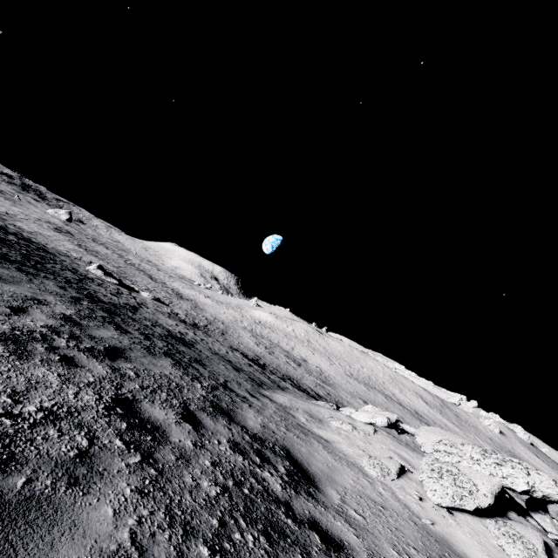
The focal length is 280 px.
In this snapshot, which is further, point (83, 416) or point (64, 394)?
point (64, 394)

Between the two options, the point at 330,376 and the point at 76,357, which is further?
the point at 330,376

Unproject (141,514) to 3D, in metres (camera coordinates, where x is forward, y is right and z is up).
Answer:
(2.13, -1.05, -1.80)

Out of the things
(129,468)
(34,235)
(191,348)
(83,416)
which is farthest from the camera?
(34,235)

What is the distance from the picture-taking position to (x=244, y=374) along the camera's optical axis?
13.0m

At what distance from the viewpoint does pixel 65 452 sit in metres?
2.33

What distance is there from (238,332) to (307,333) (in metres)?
34.1

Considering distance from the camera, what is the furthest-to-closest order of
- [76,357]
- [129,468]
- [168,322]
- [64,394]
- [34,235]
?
[34,235] > [168,322] > [76,357] > [64,394] > [129,468]

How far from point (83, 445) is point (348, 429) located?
7.20m

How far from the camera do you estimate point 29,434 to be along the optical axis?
91.5 inches

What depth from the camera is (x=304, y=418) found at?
8.15 meters

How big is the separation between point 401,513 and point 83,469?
4812mm

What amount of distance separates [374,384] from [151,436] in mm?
63068

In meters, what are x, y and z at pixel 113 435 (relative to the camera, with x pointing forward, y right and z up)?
(2.89, -1.71, -1.62)

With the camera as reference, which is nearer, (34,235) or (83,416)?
(83,416)

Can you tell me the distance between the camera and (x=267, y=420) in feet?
19.9

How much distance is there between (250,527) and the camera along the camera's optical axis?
8.61ft

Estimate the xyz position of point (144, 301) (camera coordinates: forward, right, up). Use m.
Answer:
(29.77, -14.37, -2.37)

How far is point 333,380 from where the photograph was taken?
46.8 m

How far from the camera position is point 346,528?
11.1 ft

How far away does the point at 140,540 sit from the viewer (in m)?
1.93

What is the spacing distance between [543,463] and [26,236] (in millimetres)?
110358

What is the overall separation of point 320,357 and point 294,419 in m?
55.4
